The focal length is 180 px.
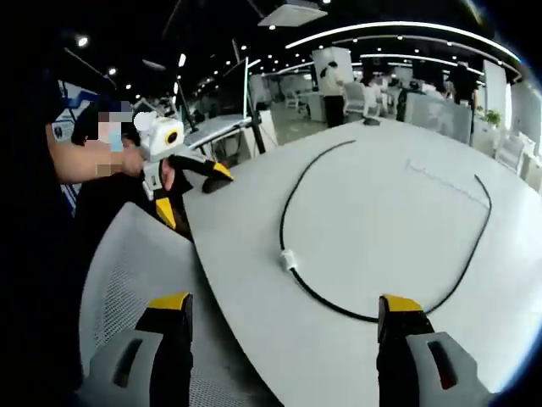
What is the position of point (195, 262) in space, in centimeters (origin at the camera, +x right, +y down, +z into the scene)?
(-15.5, 9.6, 29.7)

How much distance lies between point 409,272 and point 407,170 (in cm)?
29.0

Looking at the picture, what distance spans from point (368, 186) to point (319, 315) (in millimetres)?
274

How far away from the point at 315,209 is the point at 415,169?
0.310 m

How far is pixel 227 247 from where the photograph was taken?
0.296m

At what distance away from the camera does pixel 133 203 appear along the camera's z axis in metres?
0.240

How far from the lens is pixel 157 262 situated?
0.767 feet

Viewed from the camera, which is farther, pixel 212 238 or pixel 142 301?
pixel 212 238

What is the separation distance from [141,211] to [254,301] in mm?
248

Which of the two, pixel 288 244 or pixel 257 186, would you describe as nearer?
pixel 288 244

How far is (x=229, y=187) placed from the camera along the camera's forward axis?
0.445 m

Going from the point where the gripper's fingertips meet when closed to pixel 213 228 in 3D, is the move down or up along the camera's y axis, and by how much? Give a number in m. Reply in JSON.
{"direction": "up", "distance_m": 0.026}

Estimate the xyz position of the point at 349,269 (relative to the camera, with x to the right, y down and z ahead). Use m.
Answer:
(0.096, 0.080, 0.222)

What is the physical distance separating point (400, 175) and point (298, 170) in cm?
25.7

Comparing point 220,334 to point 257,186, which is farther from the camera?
point 257,186

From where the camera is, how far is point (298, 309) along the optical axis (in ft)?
0.645

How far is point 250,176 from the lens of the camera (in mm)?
467

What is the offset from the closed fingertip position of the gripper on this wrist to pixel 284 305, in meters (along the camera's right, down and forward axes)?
(0.002, 0.058, 0.078)

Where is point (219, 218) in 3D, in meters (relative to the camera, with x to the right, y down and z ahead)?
(-0.124, 0.016, 0.360)

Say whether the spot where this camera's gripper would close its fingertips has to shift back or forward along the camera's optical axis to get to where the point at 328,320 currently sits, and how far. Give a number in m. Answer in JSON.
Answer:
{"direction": "forward", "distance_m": 0.052}

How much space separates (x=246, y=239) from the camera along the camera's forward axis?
302 mm

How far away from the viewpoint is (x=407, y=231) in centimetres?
23.9

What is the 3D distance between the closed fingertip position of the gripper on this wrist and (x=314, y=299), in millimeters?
100

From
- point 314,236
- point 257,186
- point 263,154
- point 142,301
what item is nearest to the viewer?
point 142,301

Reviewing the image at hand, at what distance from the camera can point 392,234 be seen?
24.4 cm

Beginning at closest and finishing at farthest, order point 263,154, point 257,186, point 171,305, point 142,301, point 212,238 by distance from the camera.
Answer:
point 171,305
point 142,301
point 212,238
point 257,186
point 263,154

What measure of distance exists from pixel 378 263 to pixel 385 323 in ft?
0.576
